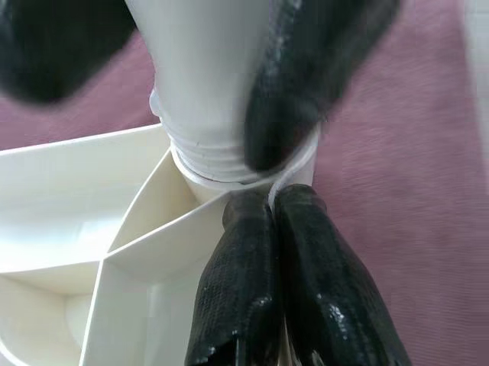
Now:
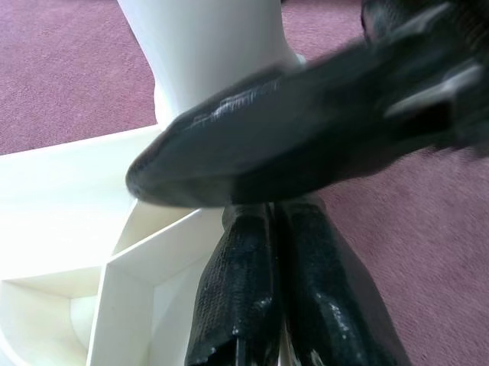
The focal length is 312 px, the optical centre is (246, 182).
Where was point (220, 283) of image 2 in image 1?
on the gripper
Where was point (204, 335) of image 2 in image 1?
on the gripper
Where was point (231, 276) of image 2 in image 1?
on the gripper
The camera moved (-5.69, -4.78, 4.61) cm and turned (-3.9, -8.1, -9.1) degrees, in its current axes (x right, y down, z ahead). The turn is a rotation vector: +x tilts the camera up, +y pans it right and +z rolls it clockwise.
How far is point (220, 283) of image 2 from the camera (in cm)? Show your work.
Match in image 1: it moves with the camera, so can't triangulate
Depth by eye ~ 5.9 cm
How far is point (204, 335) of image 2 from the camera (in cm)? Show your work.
Match in image 1: it moves with the camera, so can't triangulate
Depth by eye ~ 5.5 cm
